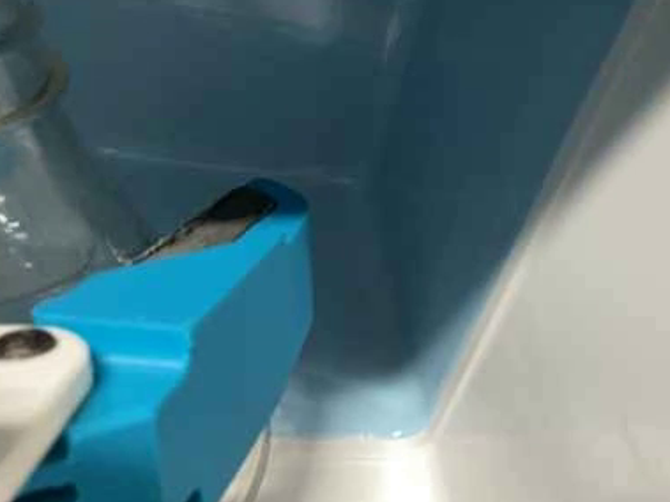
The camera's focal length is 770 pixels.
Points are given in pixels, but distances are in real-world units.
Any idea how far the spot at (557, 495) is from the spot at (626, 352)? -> 3.7 centimetres
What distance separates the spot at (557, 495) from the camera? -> 15.6 centimetres
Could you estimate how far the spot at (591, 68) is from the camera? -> 16.4 centimetres
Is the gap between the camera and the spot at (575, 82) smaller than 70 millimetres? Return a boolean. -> false
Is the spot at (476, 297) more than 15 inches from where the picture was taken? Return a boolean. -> false
